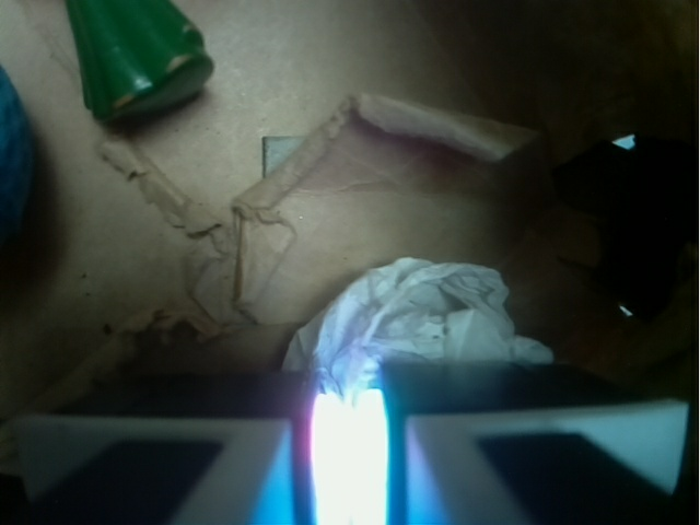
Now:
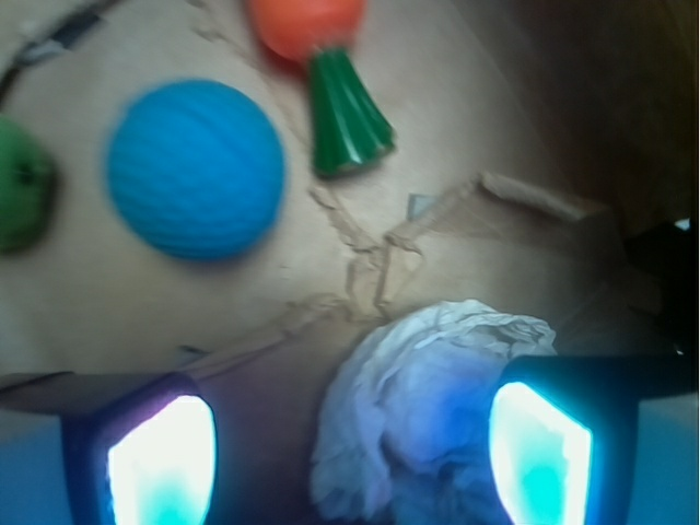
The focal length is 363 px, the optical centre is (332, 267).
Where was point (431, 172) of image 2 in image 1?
[288, 101]
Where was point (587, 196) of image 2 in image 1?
[504, 117]
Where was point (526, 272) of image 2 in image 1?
[435, 229]
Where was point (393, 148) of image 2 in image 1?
[207, 62]
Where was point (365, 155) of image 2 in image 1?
[157, 78]
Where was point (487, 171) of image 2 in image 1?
[364, 92]
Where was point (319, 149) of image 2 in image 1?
[88, 82]
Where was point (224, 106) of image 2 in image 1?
out of view
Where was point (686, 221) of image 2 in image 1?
[629, 138]
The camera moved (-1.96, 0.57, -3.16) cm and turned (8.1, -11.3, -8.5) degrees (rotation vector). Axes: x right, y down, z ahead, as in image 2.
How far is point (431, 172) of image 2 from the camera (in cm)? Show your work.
In image 1: (288, 101)
Lens distortion: small
Without the rotation = (288, 101) rotated by (-8.1, 11.3, 8.5) degrees = (380, 160)
Parallax in x = 380 − 431 = -51 px
Pixels from centre = 380 − 332 = 48 px
Depth = (focal length × move right − pixels from centre × move ahead) / parallax = (363 × (-1.96) − 48 × (-3.16)) / (-51) = (-711.48 − (-151.68)) / (-51) = -559.8 / (-51) = 11.0 cm
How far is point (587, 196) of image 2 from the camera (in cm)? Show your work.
In image 1: (504, 117)
Lens distortion: too large to triangulate
Estimated depth ≈ 10.9 cm
